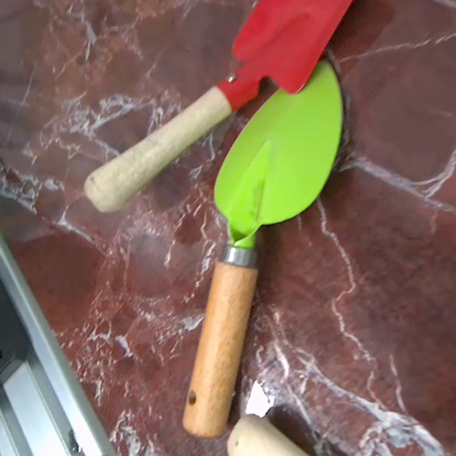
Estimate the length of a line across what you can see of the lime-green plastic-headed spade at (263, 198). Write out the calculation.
Real size ~ 17.2 cm
Endpoints: (192, 374), (318, 64)
Apparent size = sqrt((318 - 192)**2 + (374 - 64)**2) = 335 px
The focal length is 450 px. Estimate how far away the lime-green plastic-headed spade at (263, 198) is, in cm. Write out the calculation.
Distance = focal length * real size / apparent size = 450 * 17.2 / 335 = 23.1 cm
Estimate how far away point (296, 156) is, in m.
0.233
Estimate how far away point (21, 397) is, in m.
0.280
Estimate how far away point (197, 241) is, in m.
0.266
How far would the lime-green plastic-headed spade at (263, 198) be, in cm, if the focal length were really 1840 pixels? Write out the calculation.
Distance = focal length * real size / apparent size = 1840 * 17.2 / 335 = 94.5 cm
